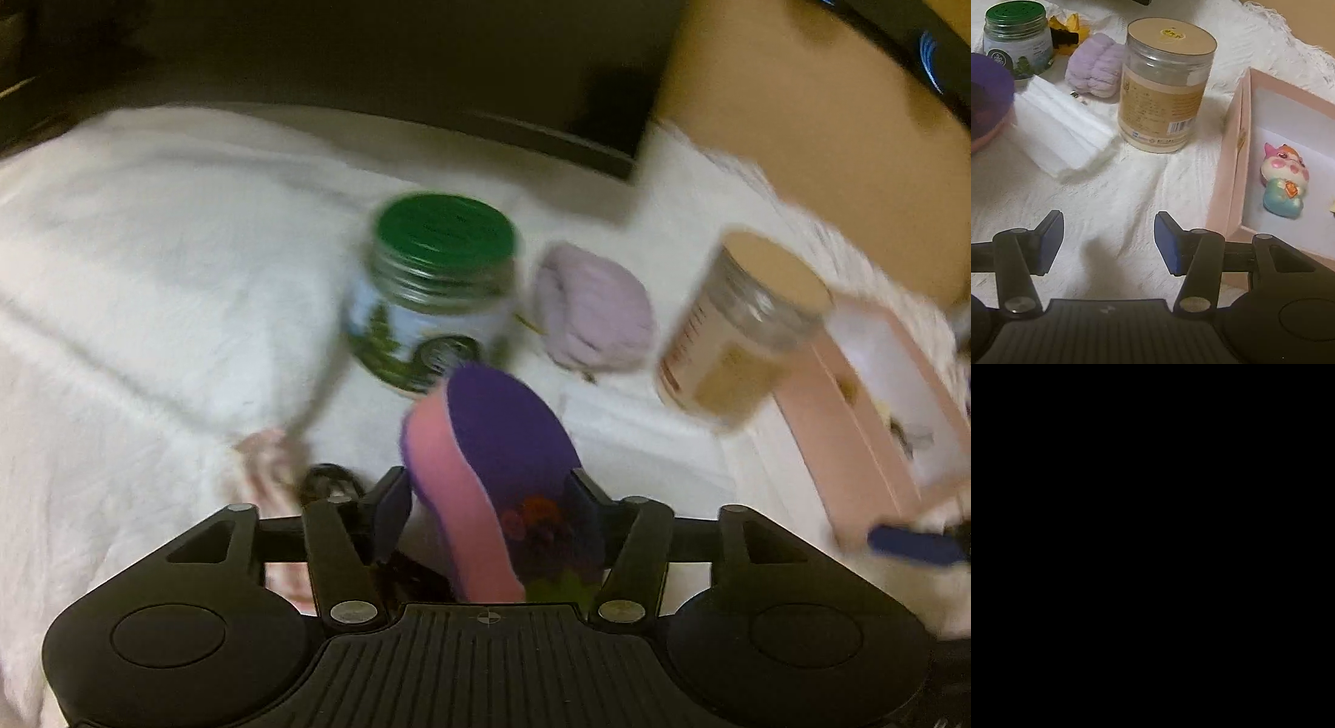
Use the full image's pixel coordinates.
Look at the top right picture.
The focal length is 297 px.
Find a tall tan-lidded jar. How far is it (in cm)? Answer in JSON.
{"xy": [1165, 86], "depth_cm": 22.1}
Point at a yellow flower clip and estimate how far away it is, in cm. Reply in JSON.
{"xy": [1066, 31], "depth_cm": 36.0}
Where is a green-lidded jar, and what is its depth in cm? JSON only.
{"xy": [1019, 38], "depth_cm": 28.0}
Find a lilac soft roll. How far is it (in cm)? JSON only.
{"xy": [1094, 70], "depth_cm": 28.8}
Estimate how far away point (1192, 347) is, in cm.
4.4
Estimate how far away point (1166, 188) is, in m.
0.246
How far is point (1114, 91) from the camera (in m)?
0.297
